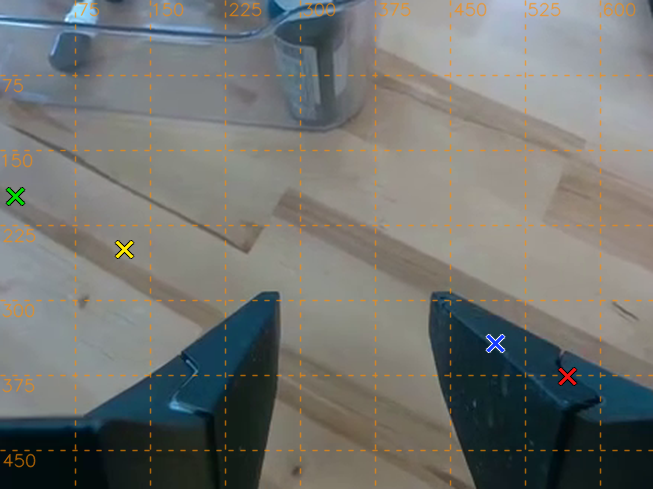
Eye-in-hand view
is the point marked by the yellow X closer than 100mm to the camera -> Nope.
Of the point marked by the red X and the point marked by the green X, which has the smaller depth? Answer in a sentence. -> In the comparison between the point marked by the red X and the point marked by the green X, the closer to the camera is the point marked by the red X.
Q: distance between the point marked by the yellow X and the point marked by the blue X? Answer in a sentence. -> Between the point marked by the yellow X and the point marked by the blue X, the distance is 227mm.
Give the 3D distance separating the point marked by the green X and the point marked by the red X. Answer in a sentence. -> The segment joining the point marked by the green X and the point marked by the red X has a length of 296mm.
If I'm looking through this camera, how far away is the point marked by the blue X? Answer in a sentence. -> The point marked by the blue X appears at a camera distance of 79mm.
